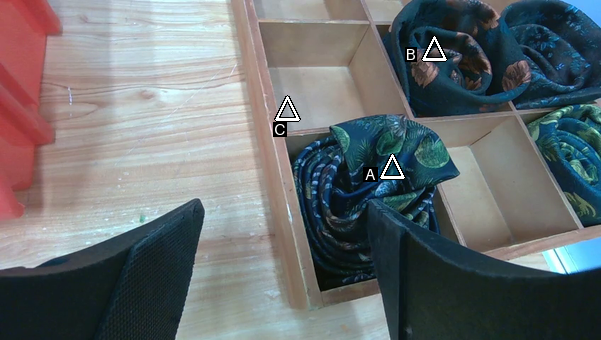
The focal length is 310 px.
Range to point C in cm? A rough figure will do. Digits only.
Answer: 23
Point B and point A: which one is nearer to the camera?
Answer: point A
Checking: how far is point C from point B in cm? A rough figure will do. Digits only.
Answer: 11
